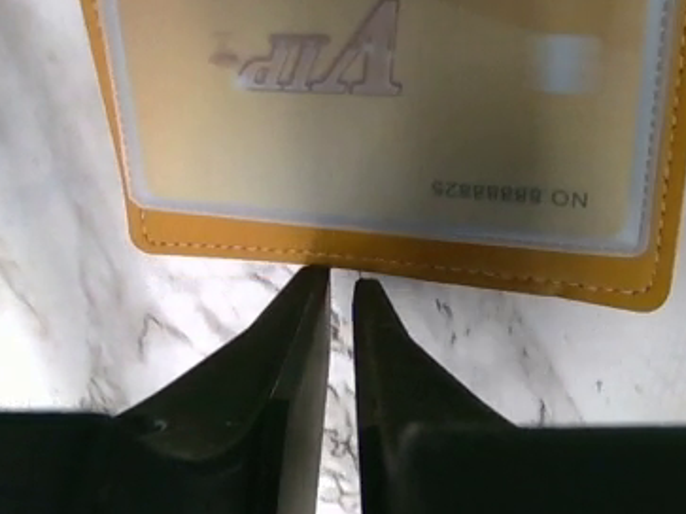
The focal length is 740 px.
I'm trying to figure out how much farther back the surface at (157, 361) is than the surface at (137, 159). Any idea (centimeters)? Use a full sentence.
The camera's distance to the surface at (157, 361) is greater than its distance to the surface at (137, 159) by 5.4 cm.
From the camera, how far is the surface at (586, 123) (centimeters)? Use a full sentence.
The surface at (586, 123) appears at a camera distance of 10.9 cm.
What's the distance to the surface at (104, 216) from the camera position (centimeters)? Use a full sentence.
Relative to the camera, the surface at (104, 216) sits at a depth of 17.1 cm.
Depth check: which is nearer the camera, the surface at (269, 176) or the surface at (403, 365)? Use a full sentence.
Of the surface at (269, 176) and the surface at (403, 365), the shallower in depth is the surface at (403, 365).
What distance is the surface at (299, 480) from the camera at (centimeters)? Use a full sentence.
The camera sees the surface at (299, 480) at a depth of 10.5 cm.
Find the real distance, not the image one, between the surface at (157, 361) and the surface at (403, 365). [centimeters] Use a full sentence.
The actual distance between the surface at (157, 361) and the surface at (403, 365) is close to 11.9 cm.
